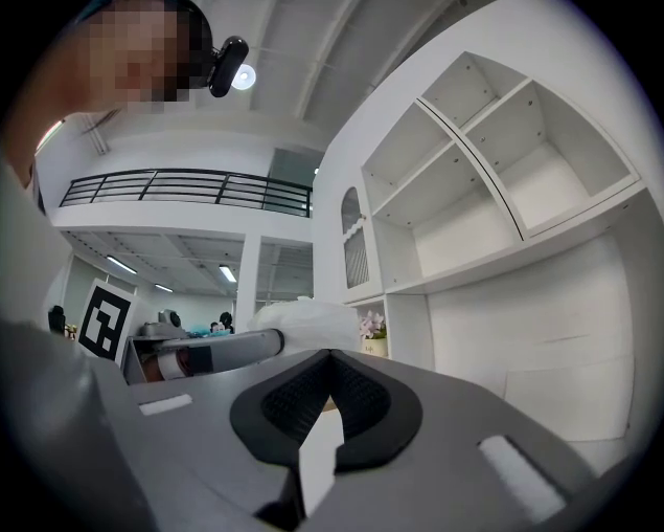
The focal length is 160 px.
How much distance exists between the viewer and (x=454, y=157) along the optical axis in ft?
1.10

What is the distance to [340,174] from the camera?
162.2 centimetres

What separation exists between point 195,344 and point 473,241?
71.5 cm

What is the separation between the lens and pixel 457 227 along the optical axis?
0.50 meters

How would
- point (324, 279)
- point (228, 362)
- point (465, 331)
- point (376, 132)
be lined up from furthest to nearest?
point (324, 279) → point (376, 132) → point (465, 331) → point (228, 362)

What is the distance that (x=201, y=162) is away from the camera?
2.31 metres

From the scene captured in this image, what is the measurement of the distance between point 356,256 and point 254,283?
5.216 feet

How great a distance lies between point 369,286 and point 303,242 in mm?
1890

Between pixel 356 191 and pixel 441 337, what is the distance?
0.76 metres

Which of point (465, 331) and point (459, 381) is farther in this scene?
point (465, 331)

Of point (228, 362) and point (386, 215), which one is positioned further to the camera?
point (386, 215)

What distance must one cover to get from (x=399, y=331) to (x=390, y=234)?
15.08 inches

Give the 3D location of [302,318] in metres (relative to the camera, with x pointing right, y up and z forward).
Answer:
(-0.029, -0.052, 0.150)

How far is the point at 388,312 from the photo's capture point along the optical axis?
496 millimetres

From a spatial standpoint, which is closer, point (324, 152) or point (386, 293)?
point (386, 293)

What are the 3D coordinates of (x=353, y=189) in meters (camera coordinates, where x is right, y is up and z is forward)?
(0.113, 0.398, 0.767)

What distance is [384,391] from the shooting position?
0.06 metres

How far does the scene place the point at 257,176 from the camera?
8.452ft

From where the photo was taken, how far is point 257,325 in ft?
0.48

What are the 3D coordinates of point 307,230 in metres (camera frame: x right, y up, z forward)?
(-0.372, 0.542, 2.395)

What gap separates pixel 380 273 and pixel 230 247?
3041 millimetres

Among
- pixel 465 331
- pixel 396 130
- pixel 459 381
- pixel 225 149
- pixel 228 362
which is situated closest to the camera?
pixel 459 381

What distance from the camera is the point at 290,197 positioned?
9.006ft
